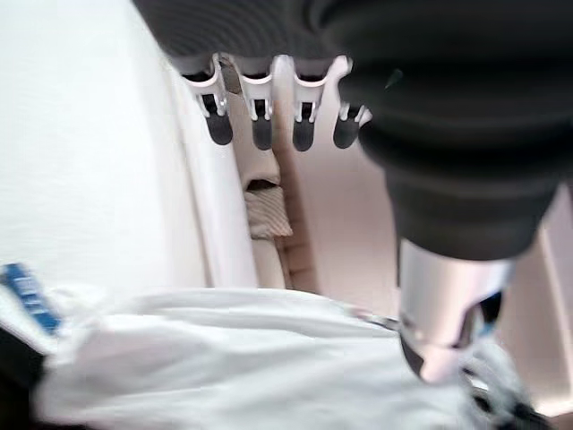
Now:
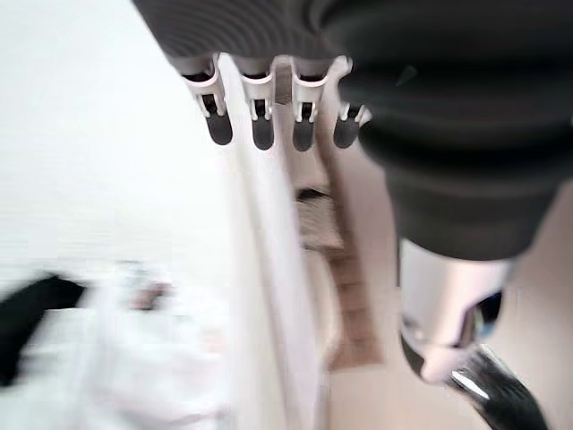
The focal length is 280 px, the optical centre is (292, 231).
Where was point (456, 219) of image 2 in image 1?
on the gripper
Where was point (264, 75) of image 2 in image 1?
on the gripper
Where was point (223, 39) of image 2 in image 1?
on the gripper
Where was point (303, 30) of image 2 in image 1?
on the gripper
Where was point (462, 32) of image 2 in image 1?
on the gripper
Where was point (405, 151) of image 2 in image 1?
on the gripper
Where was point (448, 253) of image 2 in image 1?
on the gripper
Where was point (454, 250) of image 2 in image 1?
on the gripper
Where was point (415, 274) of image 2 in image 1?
on the gripper
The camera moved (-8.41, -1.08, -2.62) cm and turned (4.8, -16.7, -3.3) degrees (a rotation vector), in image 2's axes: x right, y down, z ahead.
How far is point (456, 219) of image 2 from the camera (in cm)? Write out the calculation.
In image 1: it moves with the camera, so can't triangulate
Depth ≈ 7.3 cm
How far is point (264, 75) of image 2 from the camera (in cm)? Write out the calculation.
In image 1: it moves with the camera, so can't triangulate
Depth ≈ 13.8 cm
